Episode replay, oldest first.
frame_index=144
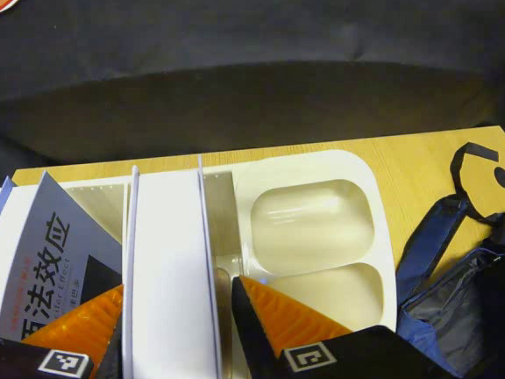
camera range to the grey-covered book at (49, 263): 10.8 centimetres
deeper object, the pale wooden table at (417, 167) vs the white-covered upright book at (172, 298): the pale wooden table
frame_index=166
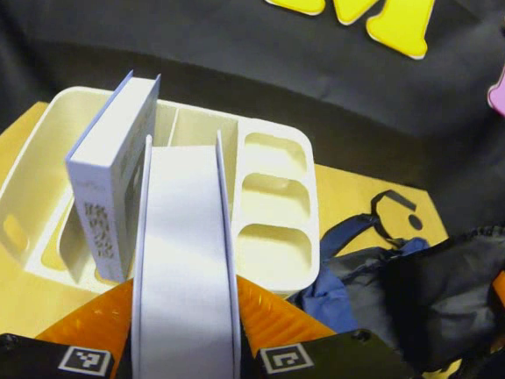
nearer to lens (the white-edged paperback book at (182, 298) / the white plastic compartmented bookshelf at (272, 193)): the white-edged paperback book
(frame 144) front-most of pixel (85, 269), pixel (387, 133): pixel (85, 269)
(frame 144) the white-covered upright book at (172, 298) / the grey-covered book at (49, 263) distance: 7.1 centimetres
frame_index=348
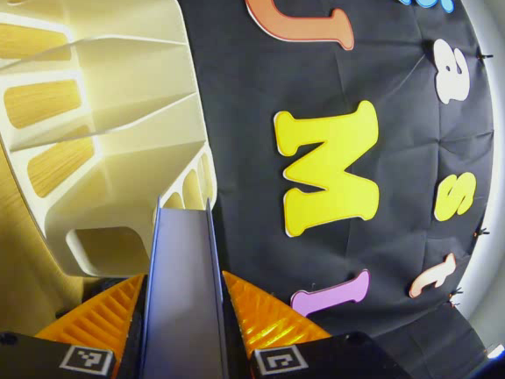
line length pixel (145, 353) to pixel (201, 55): 59.3 centimetres
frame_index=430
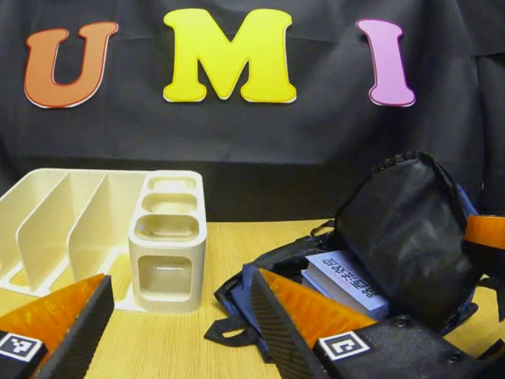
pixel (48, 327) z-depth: 7.1 centimetres
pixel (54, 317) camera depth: 7.9 centimetres
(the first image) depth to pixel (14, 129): 33.4 centimetres
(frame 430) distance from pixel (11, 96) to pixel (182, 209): 66.9 centimetres
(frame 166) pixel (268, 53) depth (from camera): 44.9 centimetres
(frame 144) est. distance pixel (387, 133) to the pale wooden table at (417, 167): 8.8 centimetres
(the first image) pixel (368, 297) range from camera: 17.8 centimetres
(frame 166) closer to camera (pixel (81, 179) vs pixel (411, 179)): pixel (81, 179)
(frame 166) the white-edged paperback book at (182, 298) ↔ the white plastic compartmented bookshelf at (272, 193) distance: 24.1 centimetres
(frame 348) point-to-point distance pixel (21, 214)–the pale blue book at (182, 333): 23.7 centimetres
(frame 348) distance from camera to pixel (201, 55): 52.1 centimetres
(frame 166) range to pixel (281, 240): 30.5 centimetres
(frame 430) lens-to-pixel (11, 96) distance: 52.7 centimetres
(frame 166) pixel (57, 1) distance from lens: 31.1 centimetres
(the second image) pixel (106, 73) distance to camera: 45.5 centimetres
